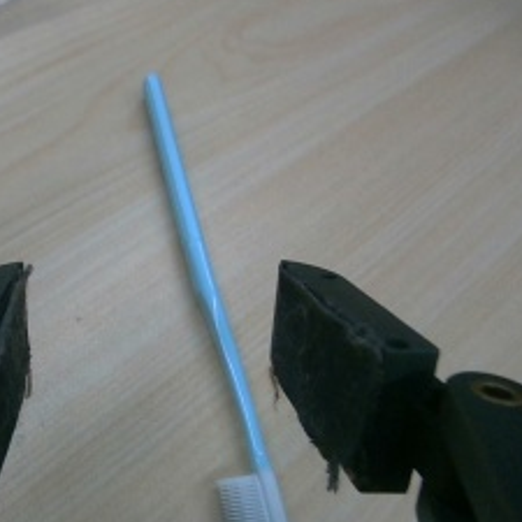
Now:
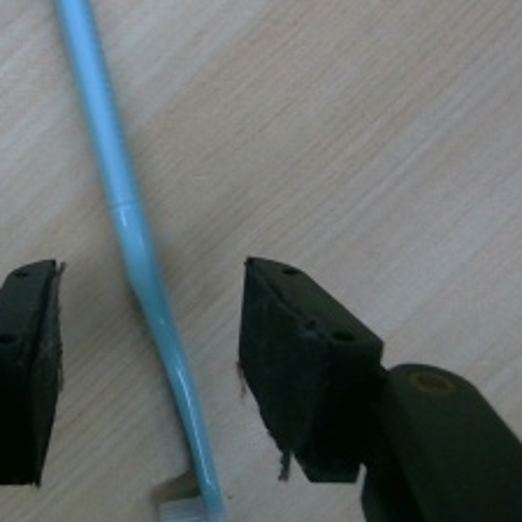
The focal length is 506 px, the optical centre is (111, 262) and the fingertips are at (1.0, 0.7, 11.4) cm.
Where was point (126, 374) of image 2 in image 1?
[187, 370]
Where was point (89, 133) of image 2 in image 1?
[173, 211]
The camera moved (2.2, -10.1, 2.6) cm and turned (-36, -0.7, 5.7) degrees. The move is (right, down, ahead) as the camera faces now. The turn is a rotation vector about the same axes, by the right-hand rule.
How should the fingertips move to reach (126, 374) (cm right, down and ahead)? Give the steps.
In image 1: (187, 370)
Lens distortion: small
Corrected for the turn = (187, 370) rotated by (36, 0.7, -5.7) degrees = (193, 28)
Disparity in y = 28 − 374 = -346 px
Pixels from centre = 28 − 262 = -234 px
Depth = (focal length × move down − pixels from centre × move ahead) / disparity = (506 × (-10.1) − (-234) × 2.6) / (-346) = (-5110.6 − (-608.4)) / (-346) = -4502.2 / (-346) = 13.0 cm
Right of the camera = (x − centre x) × depth / focal length = (126 − 111) × 13.0 / 506 = 0.4 cm
Down from the camera = (y − centre y) × depth / focal length = (374 − 262) × 13.0 / 506 = 2.9 cm
From the fingertips = (right, down, depth) − fingertips = (0.4, 2.9, 13.0) − (1.0, 0.7, 11.4) = (-0.6, 2.2, 1.6) cm
Between the fingers? no
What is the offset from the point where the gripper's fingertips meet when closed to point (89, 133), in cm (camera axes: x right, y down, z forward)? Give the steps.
In image 1: (173, 211)
Lens distortion: small
Corrected for the turn = (173, 211) rotated by (36, 0.7, -5.7) degrees = (174, -199)
Disparity in y = -199 − 133 = -332 px
Pixels from centre = -199 − 262 = -461 px
Depth = (focal length × move down − pixels from centre × move ahead) / disparity = (506 × (-10.1) − (-461) × 2.6) / (-332) = (-5110.6 − (-1198.6)) / (-332) = -3912 / (-332) = 11.8 cm
Right of the camera = (x − centre x) × depth / focal length = (89 − 111) × 11.8 / 506 = -0.5 cm
Down from the camera = (y − centre y) × depth / focal length = (133 − 262) × 11.8 / 506 = -3.0 cm
From the fingertips = (right, down, depth) − fingertips = (-0.5, -3.0, 11.8) − (1.0, 0.7, 11.4) = (-1.5, -3.7, 0.4) cm
Between the fingers? no
